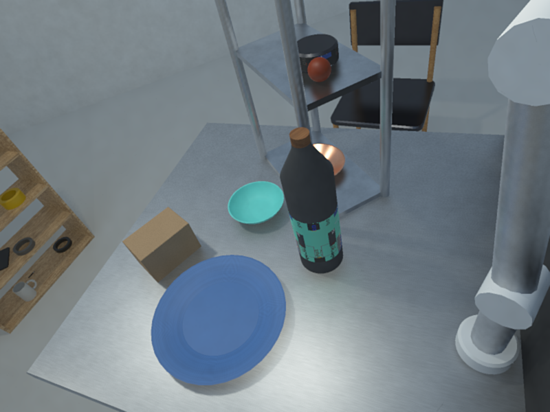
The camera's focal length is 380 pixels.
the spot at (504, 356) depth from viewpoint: 0.553 m.
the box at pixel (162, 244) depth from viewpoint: 0.775 m.
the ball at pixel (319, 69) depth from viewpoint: 0.624 m.
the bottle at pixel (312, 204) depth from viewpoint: 0.604 m.
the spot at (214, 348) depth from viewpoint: 0.683 m.
